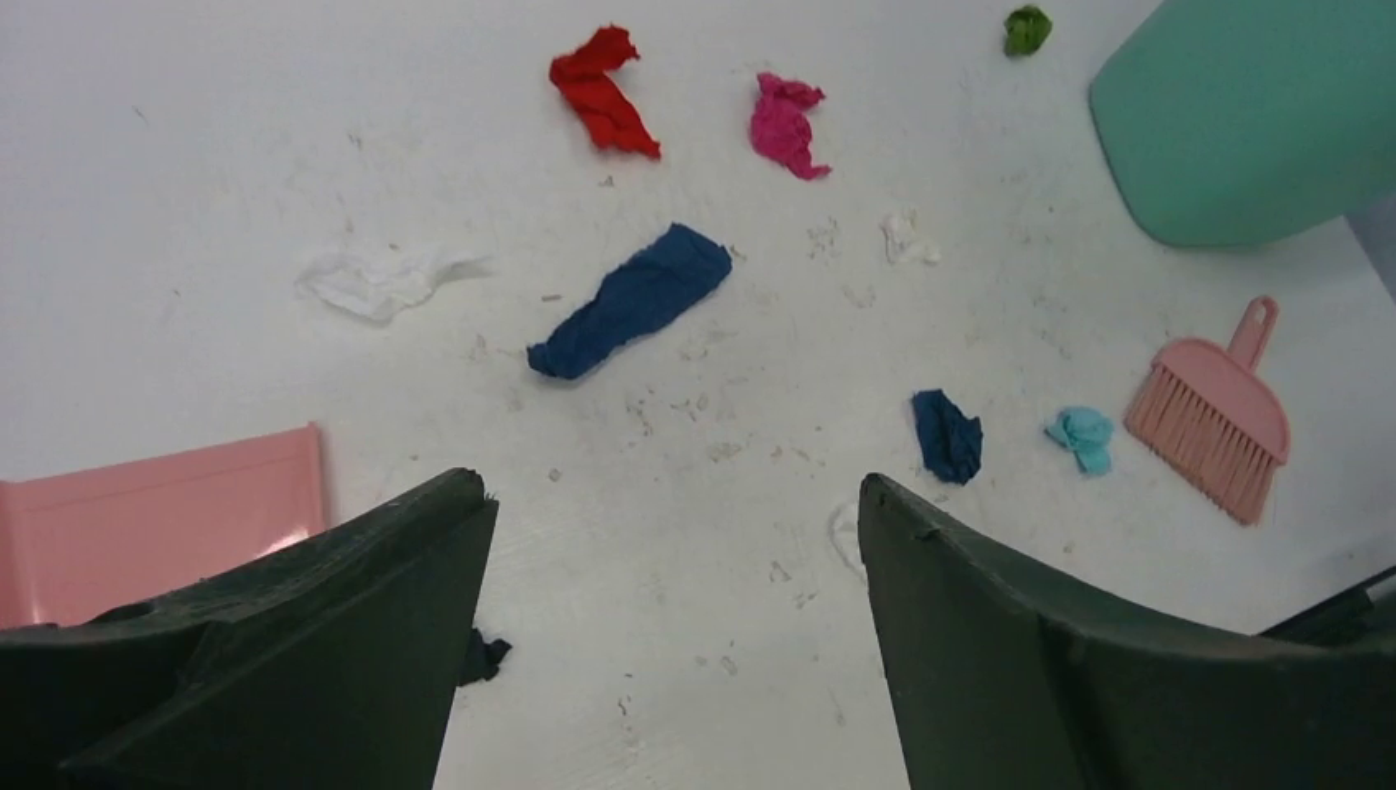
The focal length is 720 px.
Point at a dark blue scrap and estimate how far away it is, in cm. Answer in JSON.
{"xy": [675, 270], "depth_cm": 44.6}
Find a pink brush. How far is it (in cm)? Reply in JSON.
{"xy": [1204, 415], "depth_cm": 52.7}
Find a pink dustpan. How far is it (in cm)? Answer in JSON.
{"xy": [132, 527], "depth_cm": 35.0}
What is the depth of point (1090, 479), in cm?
49.1
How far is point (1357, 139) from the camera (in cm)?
43.2
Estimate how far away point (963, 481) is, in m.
0.458
